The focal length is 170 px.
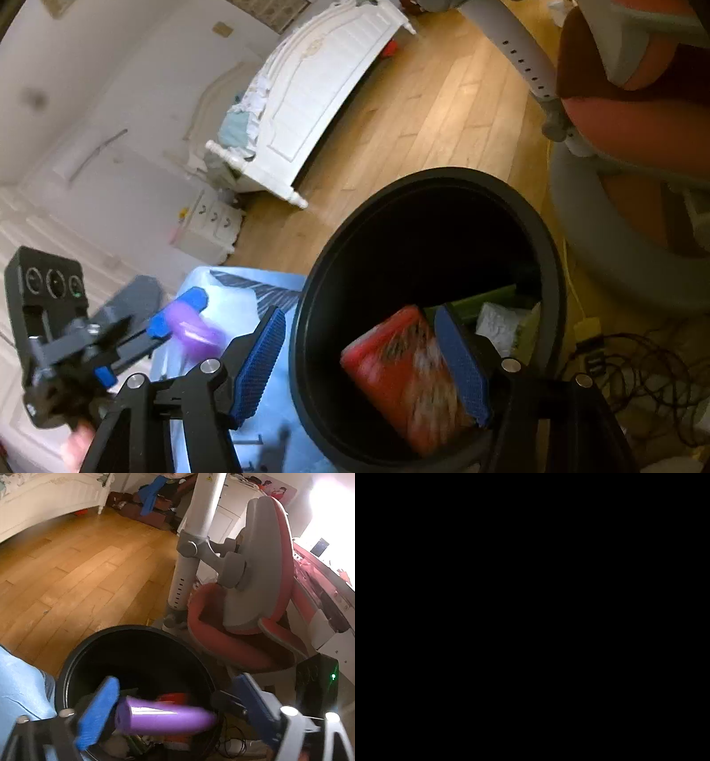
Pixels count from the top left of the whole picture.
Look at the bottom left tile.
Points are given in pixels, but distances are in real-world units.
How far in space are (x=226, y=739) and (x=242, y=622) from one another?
0.511 meters

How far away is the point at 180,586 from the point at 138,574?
766 mm

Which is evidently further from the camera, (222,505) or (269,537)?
(222,505)

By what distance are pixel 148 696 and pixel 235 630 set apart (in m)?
0.313

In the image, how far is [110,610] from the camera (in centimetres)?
93.7

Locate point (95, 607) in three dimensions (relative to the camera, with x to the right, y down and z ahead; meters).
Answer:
(-0.467, -0.058, 0.897)

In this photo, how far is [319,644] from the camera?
21.8 centimetres

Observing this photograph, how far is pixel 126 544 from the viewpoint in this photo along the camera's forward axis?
1.573 m

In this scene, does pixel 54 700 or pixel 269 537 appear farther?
pixel 269 537

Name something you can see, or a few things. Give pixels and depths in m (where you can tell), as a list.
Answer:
- black trash bin (70, 666): 0.221 m
- purple tube (164, 718)
- red-and-grey chair (251, 602): 0.423 m

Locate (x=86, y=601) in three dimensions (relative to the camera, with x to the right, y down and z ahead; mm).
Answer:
(-530, -99, 902)

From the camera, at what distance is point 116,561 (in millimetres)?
1292

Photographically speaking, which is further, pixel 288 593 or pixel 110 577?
pixel 110 577

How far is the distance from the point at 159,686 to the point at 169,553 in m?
1.628

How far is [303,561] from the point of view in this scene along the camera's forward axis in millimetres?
311

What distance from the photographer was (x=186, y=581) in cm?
60.1

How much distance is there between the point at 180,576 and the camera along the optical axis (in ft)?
1.952

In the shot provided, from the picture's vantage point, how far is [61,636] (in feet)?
2.279
